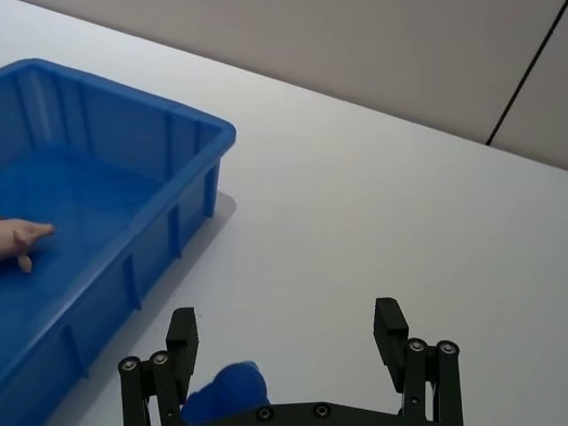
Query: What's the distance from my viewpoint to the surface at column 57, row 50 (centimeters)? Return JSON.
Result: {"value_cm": 47.4}
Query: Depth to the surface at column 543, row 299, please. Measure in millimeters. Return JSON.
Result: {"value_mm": 320}
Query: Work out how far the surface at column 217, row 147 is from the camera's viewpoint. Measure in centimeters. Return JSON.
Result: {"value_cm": 27.1}
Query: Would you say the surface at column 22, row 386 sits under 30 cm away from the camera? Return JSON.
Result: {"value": true}
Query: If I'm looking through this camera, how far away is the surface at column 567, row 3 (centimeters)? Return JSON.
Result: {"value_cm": 38.7}
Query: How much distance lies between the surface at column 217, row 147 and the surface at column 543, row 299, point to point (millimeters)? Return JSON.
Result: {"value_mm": 263}
